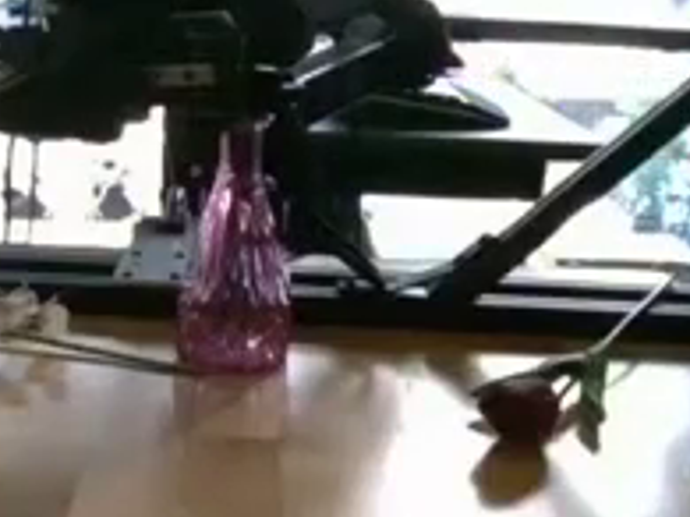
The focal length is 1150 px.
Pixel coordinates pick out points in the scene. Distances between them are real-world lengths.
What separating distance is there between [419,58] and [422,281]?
18.7 centimetres

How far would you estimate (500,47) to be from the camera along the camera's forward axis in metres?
3.629

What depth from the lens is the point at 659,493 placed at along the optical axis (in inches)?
21.99

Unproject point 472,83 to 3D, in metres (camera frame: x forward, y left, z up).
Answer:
(1.428, -0.148, 0.206)

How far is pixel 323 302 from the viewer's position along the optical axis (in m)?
0.772

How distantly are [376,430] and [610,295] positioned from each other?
0.927 ft

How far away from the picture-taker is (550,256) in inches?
35.40

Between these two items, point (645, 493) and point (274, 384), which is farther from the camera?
point (274, 384)

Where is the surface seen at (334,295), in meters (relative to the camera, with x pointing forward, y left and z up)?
(0.776, 0.009, -0.026)

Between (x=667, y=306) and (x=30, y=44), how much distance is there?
0.461 metres

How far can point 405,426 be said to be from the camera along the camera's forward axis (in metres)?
0.615

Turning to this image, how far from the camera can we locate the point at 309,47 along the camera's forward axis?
705mm

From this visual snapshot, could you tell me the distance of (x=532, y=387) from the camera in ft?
2.008

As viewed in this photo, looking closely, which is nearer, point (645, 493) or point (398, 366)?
point (645, 493)

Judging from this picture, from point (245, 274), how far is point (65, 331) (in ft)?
0.432

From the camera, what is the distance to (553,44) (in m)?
3.640

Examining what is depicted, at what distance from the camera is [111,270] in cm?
81.1

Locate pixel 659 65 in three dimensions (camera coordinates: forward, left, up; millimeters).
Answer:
(3700, -952, 579)

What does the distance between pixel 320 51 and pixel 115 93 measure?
0.701ft

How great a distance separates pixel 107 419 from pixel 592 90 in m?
3.264
